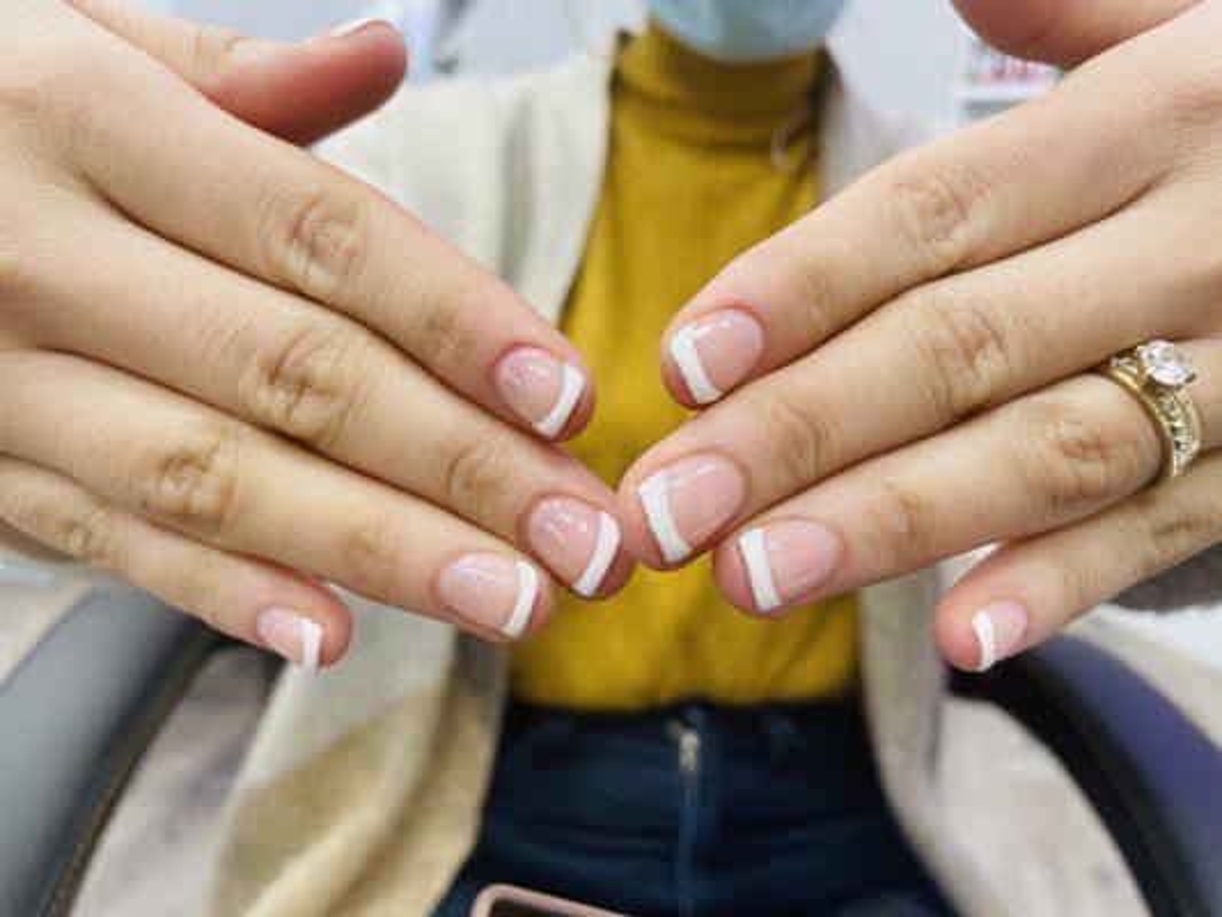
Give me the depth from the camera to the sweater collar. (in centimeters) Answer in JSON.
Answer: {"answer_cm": 103.2}
